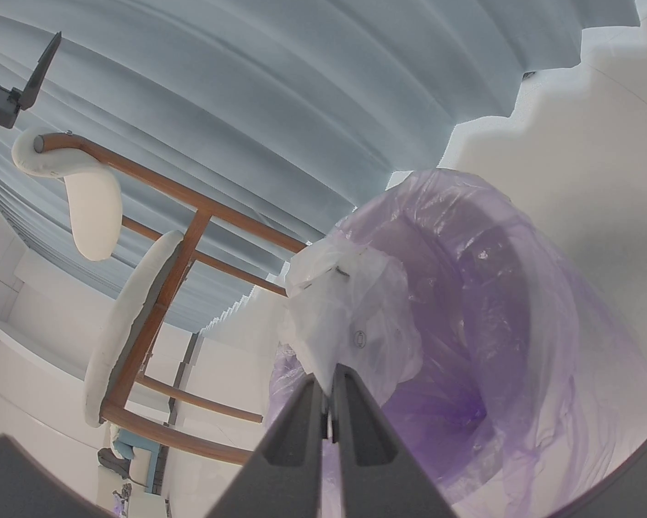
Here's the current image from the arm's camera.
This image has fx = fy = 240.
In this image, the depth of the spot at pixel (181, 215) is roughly 79 cm.
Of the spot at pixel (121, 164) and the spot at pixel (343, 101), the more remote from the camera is the spot at pixel (343, 101).
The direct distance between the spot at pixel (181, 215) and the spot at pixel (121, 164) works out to 50 cm.
